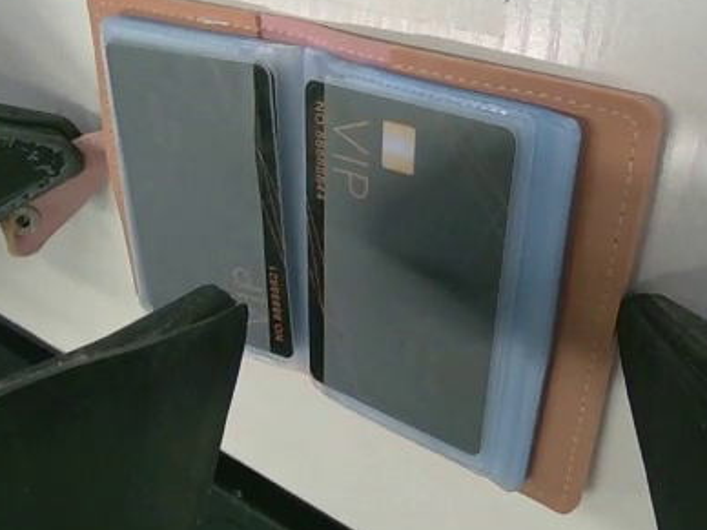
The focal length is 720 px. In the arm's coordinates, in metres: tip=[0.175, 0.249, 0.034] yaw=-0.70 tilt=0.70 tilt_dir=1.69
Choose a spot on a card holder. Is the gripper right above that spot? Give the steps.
Card holder: pixel (620, 124)
Spot straight below the gripper: (469, 271)
Gap right in the image: about 0.030 m
Gap up in the image: about 0.037 m
Image right, in the arm's axes = (cos(yaw), sin(yaw)) = (cos(-0.70), sin(-0.70)) = (0.765, -0.644)
Image up, in the arm's axes = (-sin(yaw), cos(yaw)) = (0.644, 0.765)
Move = gap right * image right + gap up * image up = 0.030 * (0.765, -0.644) + 0.037 * (0.644, 0.765) = (0.047, 0.009) m
New position = tip + move = (0.175, 0.249) + (0.047, 0.009) = (0.222, 0.258) m
Distance to move = sqrt(0.047^2 + 0.009^2) = 0.048 m
Lined up (within 0.02 m)? 0.048 >= 0.02, so no
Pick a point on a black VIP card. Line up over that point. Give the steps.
Black VIP card: pixel (410, 179)
Spot straight below the gripper: (469, 271)
Gap right in the image: about -0.015 m
Gap up in the image: about 0.019 m
Image right, in the arm's axes = (cos(yaw), sin(yaw)) = (cos(-0.70), sin(-0.70)) = (0.765, -0.644)
Image up, in the arm's axes = (-sin(yaw), cos(yaw)) = (0.644, 0.765)
Move = gap right * image right + gap up * image up = -0.015 * (0.765, -0.644) + 0.019 * (0.644, 0.765) = (0.001, 0.024) m
New position = tip + move = (0.175, 0.249) + (0.001, 0.024) = (0.176, 0.273) m
Distance to move = sqrt(0.001^2 + 0.024^2) = 0.024 m
Lined up before the move (within 0.02 m)? 0.024 >= 0.02, so no
